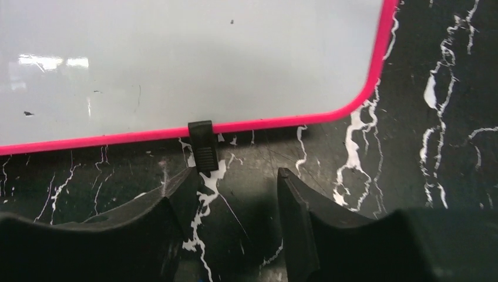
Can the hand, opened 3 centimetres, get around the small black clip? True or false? true
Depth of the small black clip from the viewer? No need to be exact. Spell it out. fifteen centimetres
